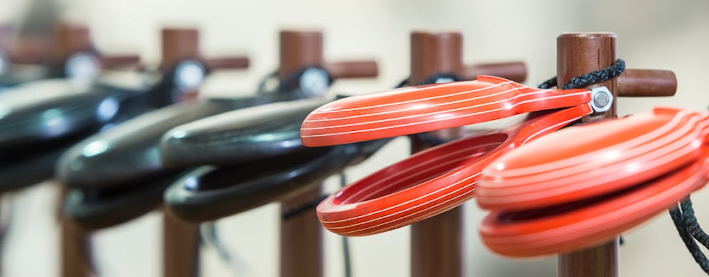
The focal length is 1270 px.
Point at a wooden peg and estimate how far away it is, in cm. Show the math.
Location: (646, 84)
Opposite edges: (615, 84), (676, 83)
Apparent span = sqrt((676 - 615)**2 + (84 - 83)**2) = 61 px
True span ~ 2.3 cm
Distance from the camera = focal length * true span / apparent span = 1270 * 2.3 / 61 = 47.9 cm
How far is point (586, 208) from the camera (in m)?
0.40
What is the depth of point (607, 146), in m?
0.40
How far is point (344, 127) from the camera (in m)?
0.43
